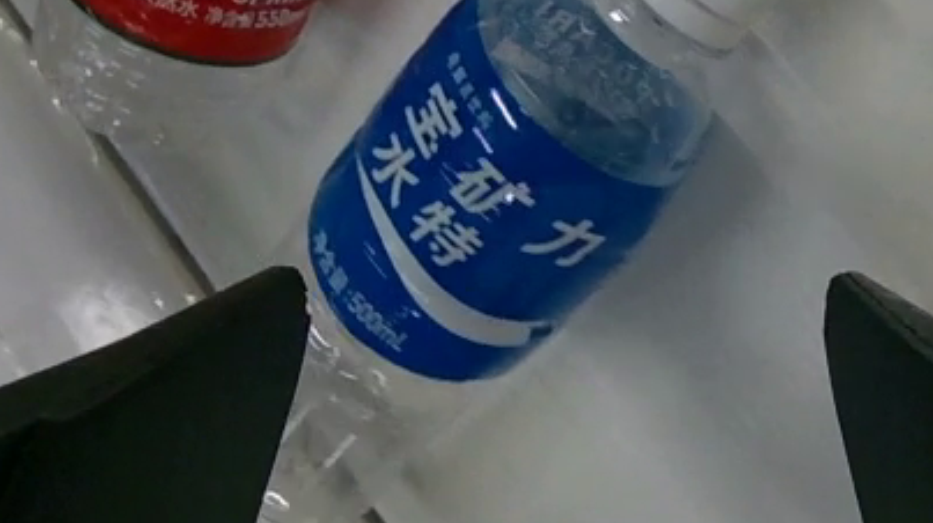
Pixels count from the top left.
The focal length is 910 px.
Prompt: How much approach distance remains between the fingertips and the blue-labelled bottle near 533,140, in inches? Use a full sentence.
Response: The fingertips would draw level with the blue-labelled bottle near 533,140 after a forward move of 1.1in.

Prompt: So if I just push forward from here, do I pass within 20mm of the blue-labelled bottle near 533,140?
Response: Yes.

